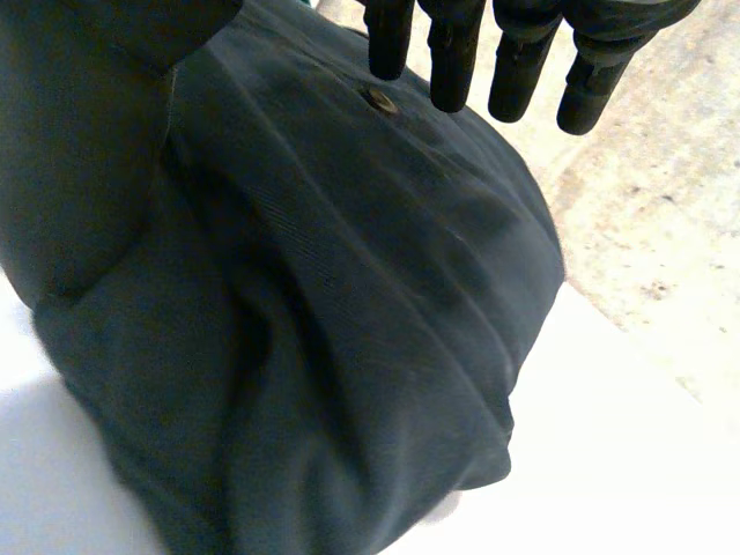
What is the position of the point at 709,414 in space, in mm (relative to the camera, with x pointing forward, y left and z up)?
(565, -430, -176)

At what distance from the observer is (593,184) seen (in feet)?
2.090

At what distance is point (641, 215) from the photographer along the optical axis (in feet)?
1.989

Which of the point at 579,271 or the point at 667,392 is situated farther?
the point at 579,271

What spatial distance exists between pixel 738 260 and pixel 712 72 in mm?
236

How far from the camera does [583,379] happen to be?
0.319 metres

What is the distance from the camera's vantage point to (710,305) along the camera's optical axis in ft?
1.861

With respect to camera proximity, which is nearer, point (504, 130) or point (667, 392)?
point (667, 392)

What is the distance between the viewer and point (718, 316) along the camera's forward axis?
22.17 inches

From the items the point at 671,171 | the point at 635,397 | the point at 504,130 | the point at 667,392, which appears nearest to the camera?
the point at 635,397

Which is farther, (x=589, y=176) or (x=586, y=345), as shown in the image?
(x=589, y=176)

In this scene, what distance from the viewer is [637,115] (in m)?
0.606

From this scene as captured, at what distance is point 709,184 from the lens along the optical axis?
565mm

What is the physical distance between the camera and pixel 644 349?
60.8cm

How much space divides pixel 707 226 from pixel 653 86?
0.643 ft

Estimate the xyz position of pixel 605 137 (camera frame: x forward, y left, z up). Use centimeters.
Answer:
(62.8, -33.2, 19.0)

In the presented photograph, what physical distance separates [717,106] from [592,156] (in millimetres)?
147

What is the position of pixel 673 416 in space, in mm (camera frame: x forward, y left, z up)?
(409, -279, -130)

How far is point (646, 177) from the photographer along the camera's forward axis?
0.601 metres

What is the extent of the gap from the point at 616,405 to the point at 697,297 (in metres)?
0.356

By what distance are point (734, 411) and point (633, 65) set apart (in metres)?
0.463

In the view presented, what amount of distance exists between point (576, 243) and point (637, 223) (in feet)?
0.264

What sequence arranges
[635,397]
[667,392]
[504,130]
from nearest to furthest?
[635,397]
[667,392]
[504,130]
